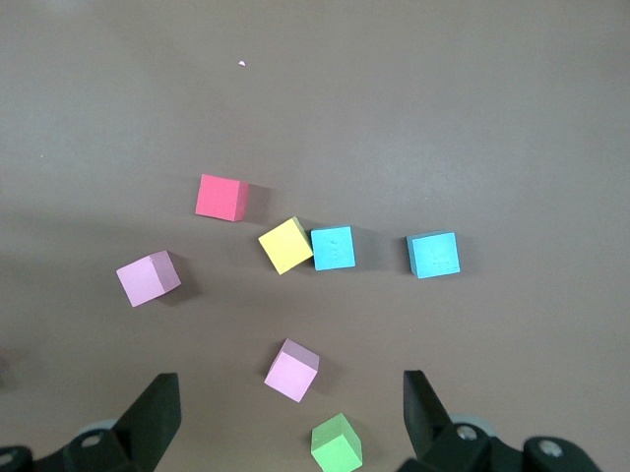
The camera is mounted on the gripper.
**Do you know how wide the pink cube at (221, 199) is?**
around 7.0 centimeters

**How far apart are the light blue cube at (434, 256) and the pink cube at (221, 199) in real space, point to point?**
around 31.9 centimeters

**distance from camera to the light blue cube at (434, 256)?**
around 54.5 centimeters

